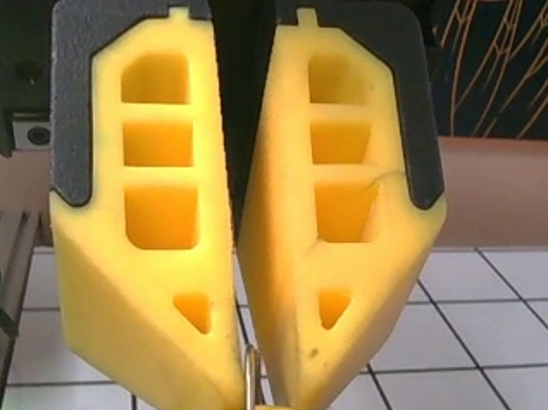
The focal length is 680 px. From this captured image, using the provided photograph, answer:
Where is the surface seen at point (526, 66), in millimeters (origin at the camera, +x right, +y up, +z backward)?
(292, 161, -803)

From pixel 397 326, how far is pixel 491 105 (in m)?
0.318

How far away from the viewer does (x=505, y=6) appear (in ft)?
2.514

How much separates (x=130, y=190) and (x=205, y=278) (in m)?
0.017

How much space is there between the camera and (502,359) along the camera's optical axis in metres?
0.627

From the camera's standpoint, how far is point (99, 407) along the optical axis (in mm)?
510

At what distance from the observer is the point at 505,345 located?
0.647m

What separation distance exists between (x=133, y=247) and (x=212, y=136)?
22 millimetres

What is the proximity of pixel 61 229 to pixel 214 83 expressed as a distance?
3.4cm

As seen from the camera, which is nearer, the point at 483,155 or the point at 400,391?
the point at 400,391

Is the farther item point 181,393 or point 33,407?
point 33,407

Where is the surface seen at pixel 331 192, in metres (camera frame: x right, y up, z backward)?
(0.009, 0.002, -0.106)

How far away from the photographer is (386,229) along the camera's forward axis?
104 millimetres

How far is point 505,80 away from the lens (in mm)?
807

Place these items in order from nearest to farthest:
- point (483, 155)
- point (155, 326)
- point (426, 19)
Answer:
point (155, 326) → point (426, 19) → point (483, 155)

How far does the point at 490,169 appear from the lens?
854mm

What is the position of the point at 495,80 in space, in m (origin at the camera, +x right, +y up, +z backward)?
(0.257, 0.146, -0.804)

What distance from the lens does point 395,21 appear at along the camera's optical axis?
0.401 feet

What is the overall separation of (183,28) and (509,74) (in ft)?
2.493

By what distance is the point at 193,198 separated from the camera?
0.100 meters

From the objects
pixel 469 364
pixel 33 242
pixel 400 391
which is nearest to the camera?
pixel 400 391

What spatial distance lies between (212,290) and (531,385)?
571mm
